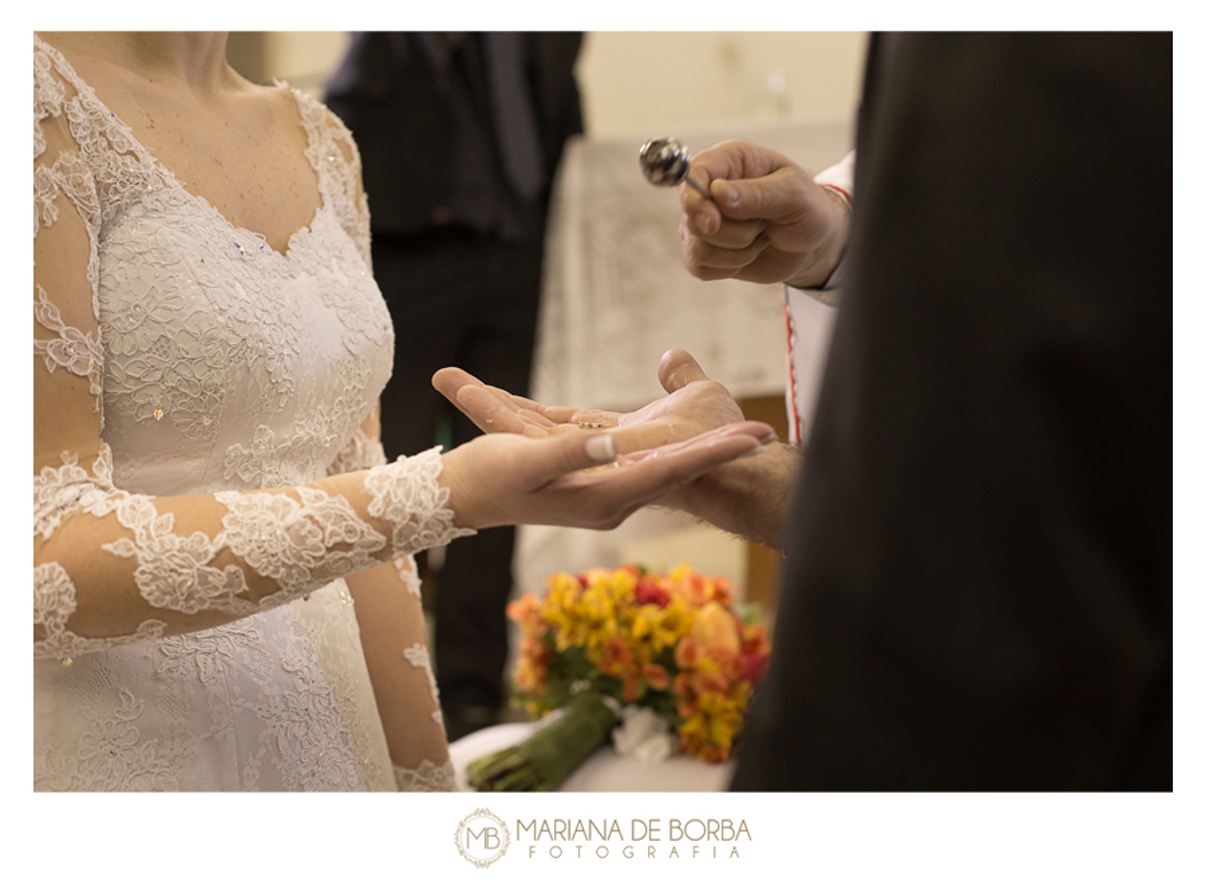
the flower bouquet distance to camera (centimetres):
123.9
depth to the bride in white lace dress (centimetres):
86.7
pixel x=396, y=671 vs pixel x=1111, y=355 nearer camera:
pixel x=1111, y=355
further back: pixel x=632, y=723 or pixel x=966, y=554:
pixel x=632, y=723
